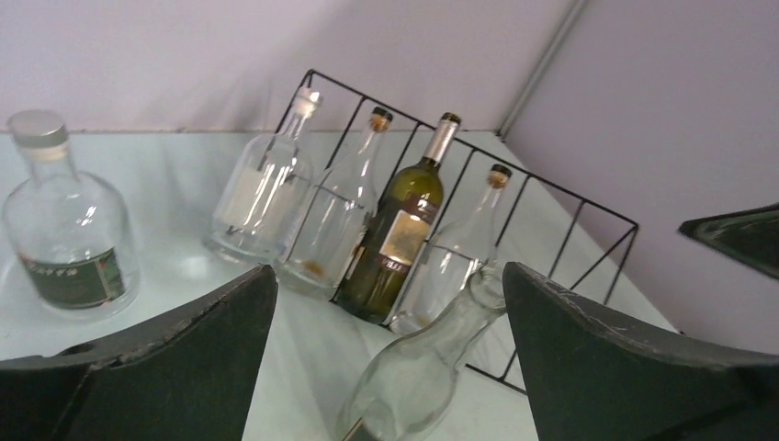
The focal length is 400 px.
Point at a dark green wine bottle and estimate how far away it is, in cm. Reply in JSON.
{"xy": [410, 202], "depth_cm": 49.2}
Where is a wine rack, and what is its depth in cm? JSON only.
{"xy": [317, 78], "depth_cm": 75.6}
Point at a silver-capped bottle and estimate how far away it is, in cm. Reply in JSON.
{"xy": [66, 220], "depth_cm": 34.6}
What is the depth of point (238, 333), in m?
0.112
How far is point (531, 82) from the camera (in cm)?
101.4
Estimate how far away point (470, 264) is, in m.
0.482
